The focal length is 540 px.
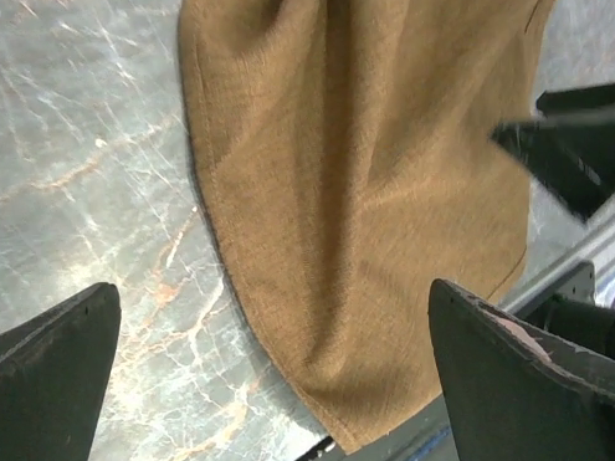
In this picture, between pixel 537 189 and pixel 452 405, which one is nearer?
pixel 452 405

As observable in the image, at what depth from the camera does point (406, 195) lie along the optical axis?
35.9cm

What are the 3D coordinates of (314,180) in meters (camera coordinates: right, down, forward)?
(0.004, -0.029, 0.311)

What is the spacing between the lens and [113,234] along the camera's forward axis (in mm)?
236

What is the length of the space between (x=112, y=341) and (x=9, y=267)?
0.323ft

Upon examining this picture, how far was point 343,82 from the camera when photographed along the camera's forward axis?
0.306 meters

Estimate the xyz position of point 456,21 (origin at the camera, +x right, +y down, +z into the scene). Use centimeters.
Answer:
(10.2, -14.4, 37.3)

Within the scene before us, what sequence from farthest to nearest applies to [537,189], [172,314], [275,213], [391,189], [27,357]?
1. [537,189]
2. [391,189]
3. [275,213]
4. [172,314]
5. [27,357]

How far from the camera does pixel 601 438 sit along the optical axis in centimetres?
7.2

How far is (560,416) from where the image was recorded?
8.2cm

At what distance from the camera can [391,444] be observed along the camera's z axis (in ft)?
1.279

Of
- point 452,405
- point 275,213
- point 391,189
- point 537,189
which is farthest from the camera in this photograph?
point 537,189

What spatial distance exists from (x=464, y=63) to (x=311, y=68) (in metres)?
0.130

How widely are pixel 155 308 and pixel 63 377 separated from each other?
0.149 m

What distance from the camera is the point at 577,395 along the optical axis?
7.8cm

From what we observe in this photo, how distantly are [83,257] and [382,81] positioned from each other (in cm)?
19.3

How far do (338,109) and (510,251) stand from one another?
0.233 meters

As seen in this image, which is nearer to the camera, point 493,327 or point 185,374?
point 493,327

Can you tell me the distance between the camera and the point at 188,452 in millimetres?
276

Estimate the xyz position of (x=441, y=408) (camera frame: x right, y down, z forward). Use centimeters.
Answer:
(10.5, 13.9, 42.8)

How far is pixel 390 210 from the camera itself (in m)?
0.355

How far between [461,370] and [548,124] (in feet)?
0.754

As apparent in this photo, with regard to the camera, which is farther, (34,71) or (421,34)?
(421,34)
